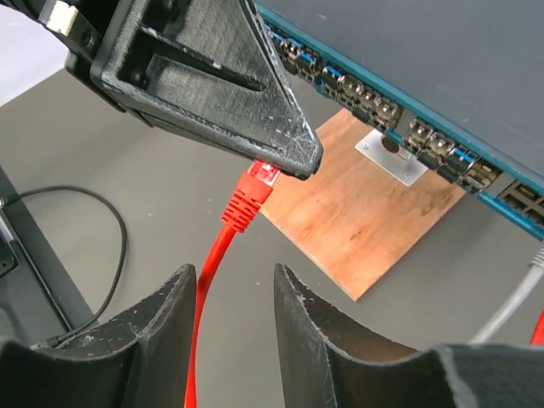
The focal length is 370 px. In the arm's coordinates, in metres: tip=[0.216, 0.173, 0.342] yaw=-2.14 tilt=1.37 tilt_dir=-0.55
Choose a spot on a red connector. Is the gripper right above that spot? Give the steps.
Red connector: at (253, 190)
Where the gripper would land: (261, 370)
Offset right in the image ~ 0.009 m, after correcting for the viewing angle (in raw pixels, the point is left of the landing spot)
Offset up in the image ~ 0.026 m
Image right, in the arm's axes = (cos(yaw), sin(yaw)) = (cos(-2.14), sin(-2.14)) = (-0.539, -0.842)
Image up, in the arm's axes = (-sin(yaw), cos(yaw)) = (0.842, -0.539)
Move = offset right * image right + offset up * image up = 0.009 * (-0.539, -0.842) + 0.026 * (0.842, -0.539) = (0.017, -0.022) m
Goal = tip + move = (0.216, 0.173) + (0.017, -0.022) = (0.233, 0.151) m
Distance to move = sqrt(0.017**2 + (-0.022)**2) = 0.028 m
Lined up (within 0.02 m)? 0.028 >= 0.02, so no
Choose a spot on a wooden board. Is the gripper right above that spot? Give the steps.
Wooden board: at (353, 218)
Where the gripper would land: (261, 370)
Offset right in the image ~ 0.132 m
Offset up in the image ~ 0.191 m
Image right, in the arm's axes = (cos(yaw), sin(yaw)) = (cos(-2.14), sin(-2.14)) = (-0.539, -0.842)
Image up, in the arm's axes = (-sin(yaw), cos(yaw)) = (0.842, -0.539)
Move = offset right * image right + offset up * image up = 0.132 * (-0.539, -0.842) + 0.191 * (0.842, -0.539) = (0.090, -0.214) m
Goal = tip + move = (0.216, 0.173) + (0.090, -0.214) = (0.306, -0.041) m
Distance to move = sqrt(0.090**2 + (-0.214)**2) = 0.232 m
Lined up (within 0.02 m)? 0.232 >= 0.02, so no
